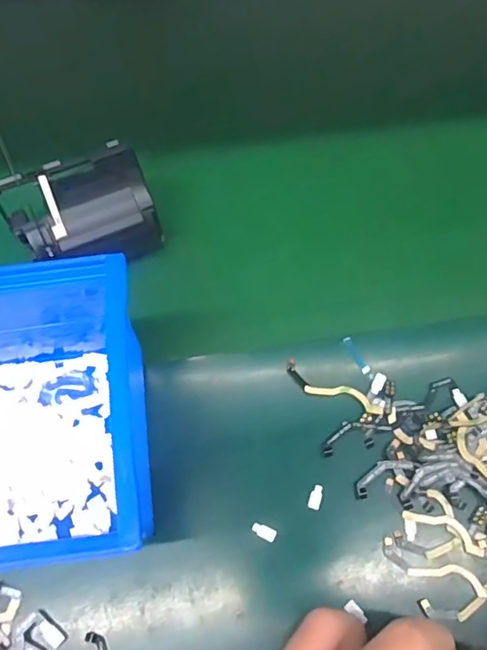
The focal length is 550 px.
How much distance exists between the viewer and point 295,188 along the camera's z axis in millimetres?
331

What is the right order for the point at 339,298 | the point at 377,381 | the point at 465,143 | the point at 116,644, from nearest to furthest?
the point at 116,644 → the point at 377,381 → the point at 339,298 → the point at 465,143

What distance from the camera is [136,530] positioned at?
0.553 ft

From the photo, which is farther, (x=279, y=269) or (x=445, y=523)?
(x=279, y=269)

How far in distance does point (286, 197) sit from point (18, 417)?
189mm

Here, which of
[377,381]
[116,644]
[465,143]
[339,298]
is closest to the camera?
[116,644]

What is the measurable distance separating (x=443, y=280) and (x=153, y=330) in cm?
15.9

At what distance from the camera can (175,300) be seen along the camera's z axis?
0.957 ft

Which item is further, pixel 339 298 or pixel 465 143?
pixel 465 143

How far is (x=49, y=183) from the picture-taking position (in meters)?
0.27

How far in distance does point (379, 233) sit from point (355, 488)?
5.87 inches

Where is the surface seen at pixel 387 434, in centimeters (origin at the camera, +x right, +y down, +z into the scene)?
(6.7, 5.1, 24.9)

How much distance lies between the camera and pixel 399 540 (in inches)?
9.09

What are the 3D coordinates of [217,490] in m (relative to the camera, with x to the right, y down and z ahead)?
(-0.012, 0.074, 0.240)

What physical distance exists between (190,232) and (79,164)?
0.223 feet

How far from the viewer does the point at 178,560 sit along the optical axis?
0.23 meters

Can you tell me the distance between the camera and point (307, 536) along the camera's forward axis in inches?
9.20

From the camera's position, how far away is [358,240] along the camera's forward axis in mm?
314

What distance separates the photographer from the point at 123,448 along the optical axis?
17.9 centimetres

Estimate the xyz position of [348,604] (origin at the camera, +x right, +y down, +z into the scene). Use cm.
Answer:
(4.5, 11.9, 22.2)

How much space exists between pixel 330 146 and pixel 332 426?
0.616 feet

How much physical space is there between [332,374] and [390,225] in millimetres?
107
